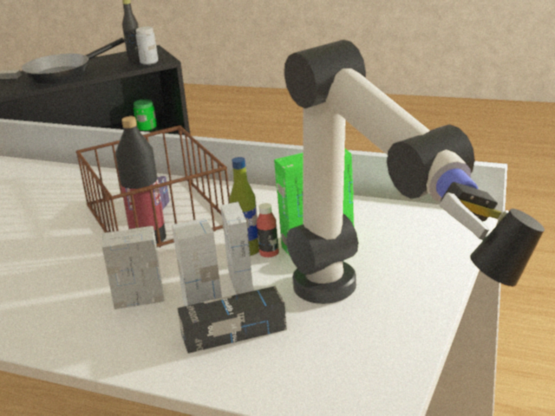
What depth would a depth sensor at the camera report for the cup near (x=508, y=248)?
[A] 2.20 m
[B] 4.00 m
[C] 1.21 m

C

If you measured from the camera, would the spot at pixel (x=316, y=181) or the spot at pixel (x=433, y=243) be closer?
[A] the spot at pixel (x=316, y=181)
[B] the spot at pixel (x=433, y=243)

A

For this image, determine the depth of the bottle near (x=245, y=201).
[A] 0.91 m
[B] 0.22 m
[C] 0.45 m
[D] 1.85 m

D

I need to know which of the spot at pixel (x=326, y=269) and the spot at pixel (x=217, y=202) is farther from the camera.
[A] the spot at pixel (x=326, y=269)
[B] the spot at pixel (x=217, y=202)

B

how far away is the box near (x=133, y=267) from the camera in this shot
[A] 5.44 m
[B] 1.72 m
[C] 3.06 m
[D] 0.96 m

B

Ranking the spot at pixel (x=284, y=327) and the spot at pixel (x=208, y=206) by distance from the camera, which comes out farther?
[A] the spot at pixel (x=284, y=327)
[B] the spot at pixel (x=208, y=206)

B

